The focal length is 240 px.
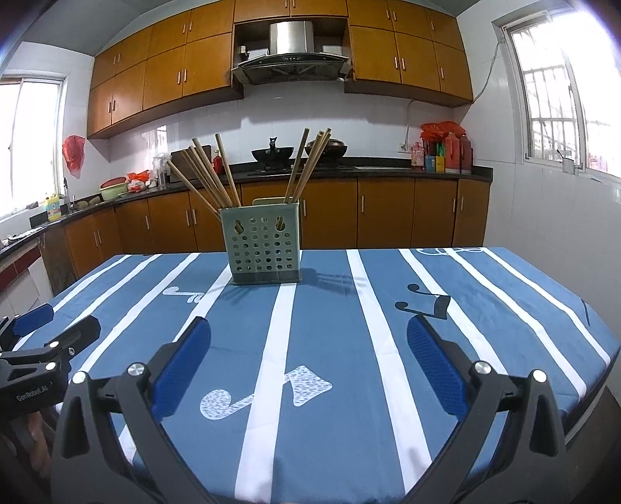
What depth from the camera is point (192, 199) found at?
1469 millimetres

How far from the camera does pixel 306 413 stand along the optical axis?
0.610 feet

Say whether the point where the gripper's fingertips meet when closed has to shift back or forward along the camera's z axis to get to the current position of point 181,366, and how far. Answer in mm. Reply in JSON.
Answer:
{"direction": "back", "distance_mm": 50}

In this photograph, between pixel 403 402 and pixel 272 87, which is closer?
pixel 403 402

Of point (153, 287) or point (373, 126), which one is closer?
point (153, 287)

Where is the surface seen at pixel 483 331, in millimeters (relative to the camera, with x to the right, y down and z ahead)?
(245, 111, 258)

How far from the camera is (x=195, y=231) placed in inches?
61.05

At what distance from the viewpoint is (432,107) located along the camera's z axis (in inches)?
69.55

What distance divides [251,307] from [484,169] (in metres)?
2.104

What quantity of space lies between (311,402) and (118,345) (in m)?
0.284

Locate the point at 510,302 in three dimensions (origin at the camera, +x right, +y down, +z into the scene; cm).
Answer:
(36.2, 8.9, 30.7)

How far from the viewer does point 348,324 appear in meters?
0.310

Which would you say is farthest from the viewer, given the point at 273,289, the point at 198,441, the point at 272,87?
the point at 272,87

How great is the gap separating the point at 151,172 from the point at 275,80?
1.441m

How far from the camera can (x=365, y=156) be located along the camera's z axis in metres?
1.950

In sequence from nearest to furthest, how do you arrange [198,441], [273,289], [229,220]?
[198,441] → [229,220] → [273,289]

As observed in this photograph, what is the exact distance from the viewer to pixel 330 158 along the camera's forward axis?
1.653 meters

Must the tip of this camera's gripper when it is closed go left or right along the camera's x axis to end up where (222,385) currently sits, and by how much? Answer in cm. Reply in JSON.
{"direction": "left", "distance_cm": 9.3}

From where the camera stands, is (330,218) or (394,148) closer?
(330,218)

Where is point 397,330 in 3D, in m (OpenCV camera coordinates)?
(0.117, 0.103, 0.290)

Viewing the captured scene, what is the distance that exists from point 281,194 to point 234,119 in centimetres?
97.7

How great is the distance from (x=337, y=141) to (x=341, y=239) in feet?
2.369

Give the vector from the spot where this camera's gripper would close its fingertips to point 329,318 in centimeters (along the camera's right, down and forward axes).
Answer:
(2.7, 5.5, 19.6)

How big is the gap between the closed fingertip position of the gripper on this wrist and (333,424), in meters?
0.127

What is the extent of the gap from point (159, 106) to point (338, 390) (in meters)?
2.187

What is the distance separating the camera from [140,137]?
1763mm

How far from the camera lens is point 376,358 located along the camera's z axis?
0.811 ft
